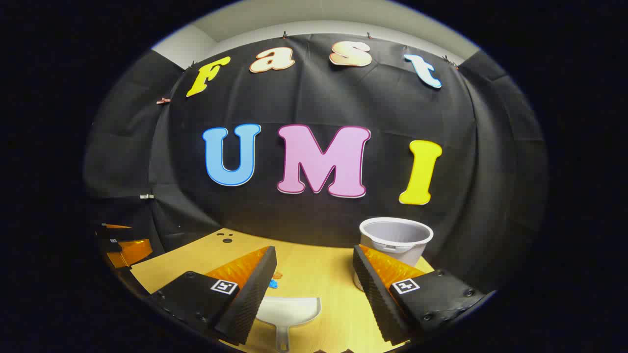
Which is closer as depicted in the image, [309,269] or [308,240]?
[309,269]

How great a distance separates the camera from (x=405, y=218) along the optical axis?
580mm

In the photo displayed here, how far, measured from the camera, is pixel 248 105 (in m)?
0.576

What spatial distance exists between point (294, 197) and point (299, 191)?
0.039 metres

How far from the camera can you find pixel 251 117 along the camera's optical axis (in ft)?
1.934

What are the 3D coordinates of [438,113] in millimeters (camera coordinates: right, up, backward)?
(538, 332, -459)

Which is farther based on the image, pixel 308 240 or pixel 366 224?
pixel 308 240

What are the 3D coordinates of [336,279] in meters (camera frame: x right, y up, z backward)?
(0.079, -0.403, -0.456)

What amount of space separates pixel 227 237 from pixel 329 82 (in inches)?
38.01

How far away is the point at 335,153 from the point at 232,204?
1.852 feet

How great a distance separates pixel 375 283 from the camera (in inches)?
3.03

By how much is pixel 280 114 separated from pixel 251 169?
11.39 inches

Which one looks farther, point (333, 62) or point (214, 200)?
point (214, 200)

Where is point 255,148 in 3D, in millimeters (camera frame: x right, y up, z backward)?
(-253, 155, -620)

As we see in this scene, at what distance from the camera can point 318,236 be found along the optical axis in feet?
2.216

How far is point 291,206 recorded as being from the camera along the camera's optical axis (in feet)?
2.154

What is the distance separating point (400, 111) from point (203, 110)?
957 mm

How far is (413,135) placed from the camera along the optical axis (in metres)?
0.508

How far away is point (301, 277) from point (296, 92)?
0.805m

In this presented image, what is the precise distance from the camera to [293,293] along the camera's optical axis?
364 millimetres

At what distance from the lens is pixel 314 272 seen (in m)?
0.498
